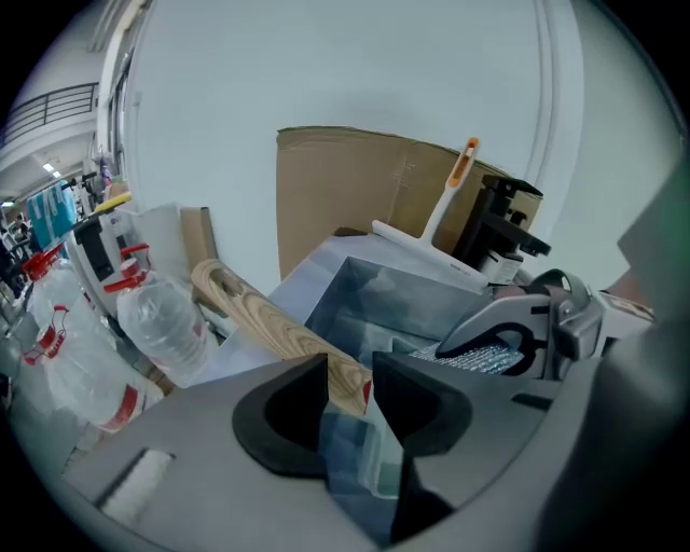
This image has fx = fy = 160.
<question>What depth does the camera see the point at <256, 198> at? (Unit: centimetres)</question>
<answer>That's 40.7 cm.</answer>
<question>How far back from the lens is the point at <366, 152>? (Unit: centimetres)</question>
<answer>27.7 cm, roughly.</answer>
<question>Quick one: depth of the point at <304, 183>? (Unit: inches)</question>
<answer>About 13.5 in.</answer>
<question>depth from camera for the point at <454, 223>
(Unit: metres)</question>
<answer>Close to 0.290 m.</answer>
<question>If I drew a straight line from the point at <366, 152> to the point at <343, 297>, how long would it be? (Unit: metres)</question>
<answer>Around 0.286 m.</answer>
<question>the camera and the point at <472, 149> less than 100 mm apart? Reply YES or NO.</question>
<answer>NO</answer>
